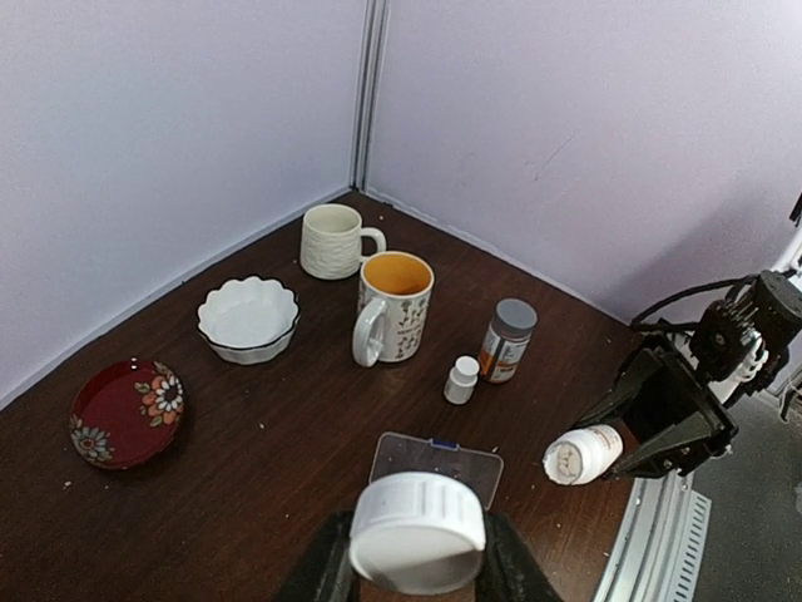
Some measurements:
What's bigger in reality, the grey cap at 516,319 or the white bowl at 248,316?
The white bowl
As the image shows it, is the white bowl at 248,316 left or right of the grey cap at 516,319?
Left
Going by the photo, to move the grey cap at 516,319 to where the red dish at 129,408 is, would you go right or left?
Left
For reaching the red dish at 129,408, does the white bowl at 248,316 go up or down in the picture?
Down
